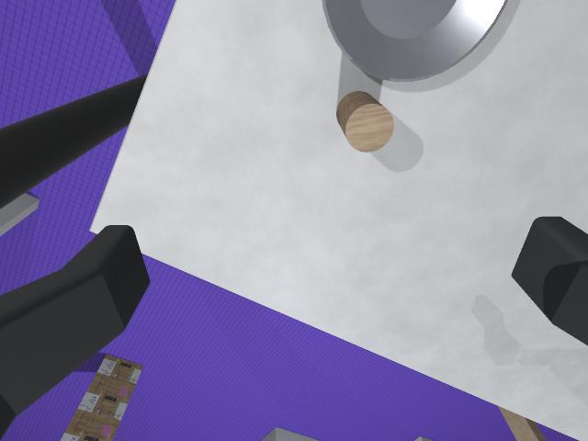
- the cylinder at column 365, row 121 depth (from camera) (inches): 12.6
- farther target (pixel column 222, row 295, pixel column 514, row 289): pixel column 222, row 295
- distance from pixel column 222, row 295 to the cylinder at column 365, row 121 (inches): 53.3
